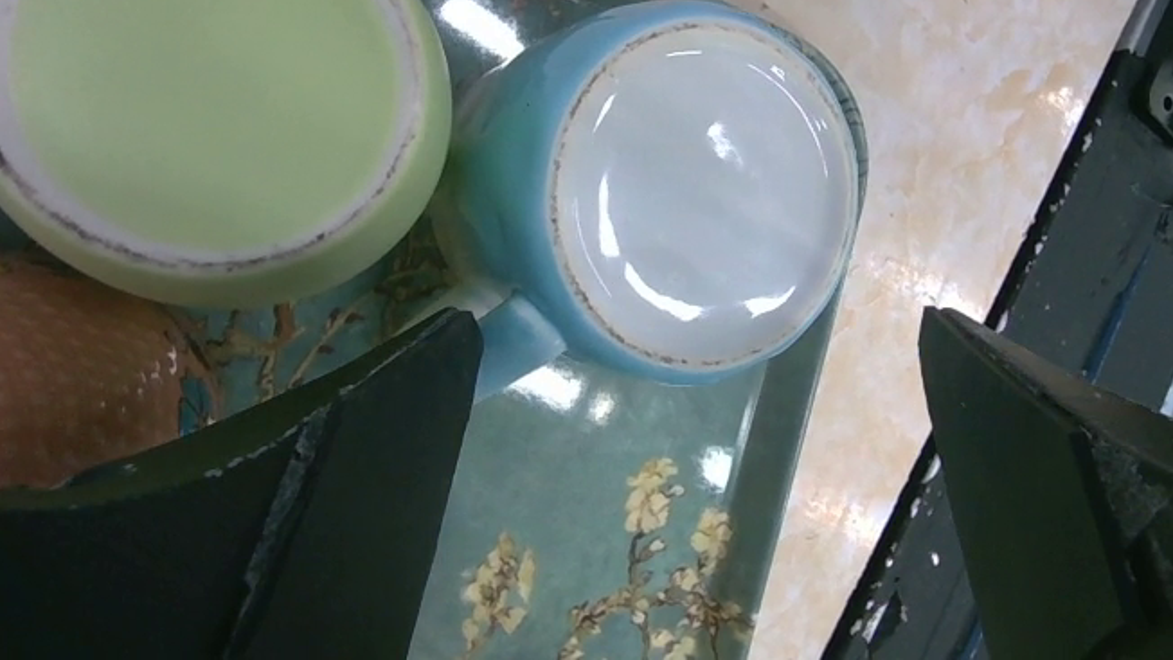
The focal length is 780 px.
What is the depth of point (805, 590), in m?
0.30
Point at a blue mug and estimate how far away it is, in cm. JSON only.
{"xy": [643, 211], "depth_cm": 15.2}
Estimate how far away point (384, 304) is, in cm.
21.5
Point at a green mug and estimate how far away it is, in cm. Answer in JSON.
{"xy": [188, 80], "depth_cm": 10.7}
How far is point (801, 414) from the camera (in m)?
0.27
